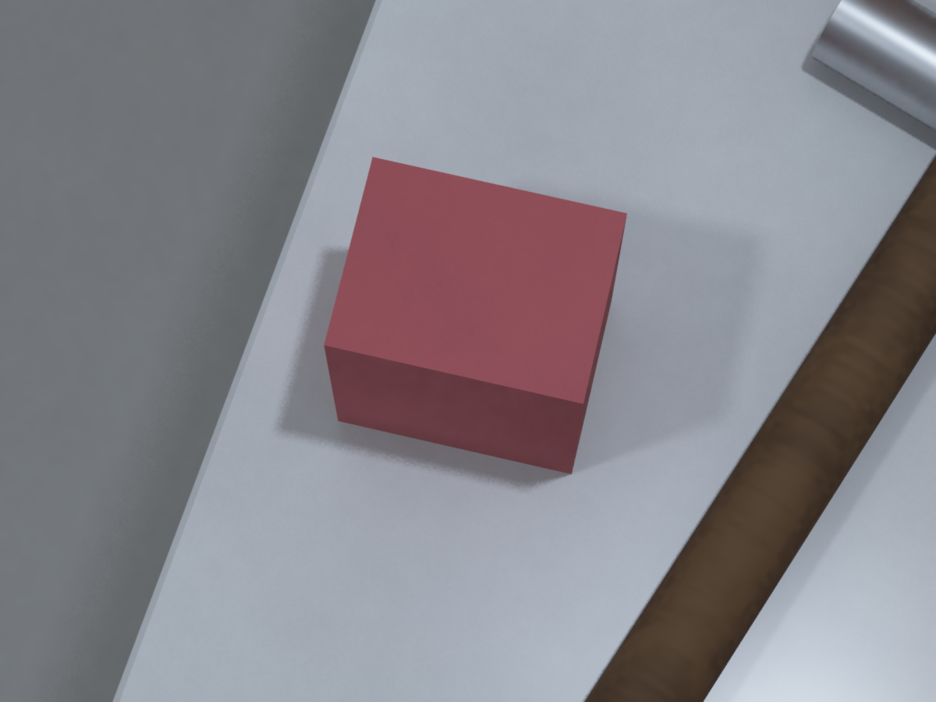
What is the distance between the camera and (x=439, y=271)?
647mm

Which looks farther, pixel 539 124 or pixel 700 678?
pixel 539 124

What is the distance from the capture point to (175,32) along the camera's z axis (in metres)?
1.602

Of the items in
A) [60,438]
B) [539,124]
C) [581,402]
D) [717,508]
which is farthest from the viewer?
[60,438]

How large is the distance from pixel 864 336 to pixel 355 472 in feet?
0.449

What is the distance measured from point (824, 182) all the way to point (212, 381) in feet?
2.793

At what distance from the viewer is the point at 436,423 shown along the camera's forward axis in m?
0.691

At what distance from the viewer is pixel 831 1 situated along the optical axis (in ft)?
2.444

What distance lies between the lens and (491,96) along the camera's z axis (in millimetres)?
737

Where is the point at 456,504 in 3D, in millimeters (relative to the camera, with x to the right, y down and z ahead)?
(-3, 40, 707)

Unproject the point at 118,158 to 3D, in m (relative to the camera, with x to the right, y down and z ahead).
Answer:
(-0.205, -0.112, 1.581)

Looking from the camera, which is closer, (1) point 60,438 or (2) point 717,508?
(2) point 717,508

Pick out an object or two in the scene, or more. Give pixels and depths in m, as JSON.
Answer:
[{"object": "block", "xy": [472, 313], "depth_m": 0.644}]

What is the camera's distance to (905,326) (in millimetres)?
694

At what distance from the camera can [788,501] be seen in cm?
68.1

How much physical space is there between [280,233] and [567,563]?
2.904 feet

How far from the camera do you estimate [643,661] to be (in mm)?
671

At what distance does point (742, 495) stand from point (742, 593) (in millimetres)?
25
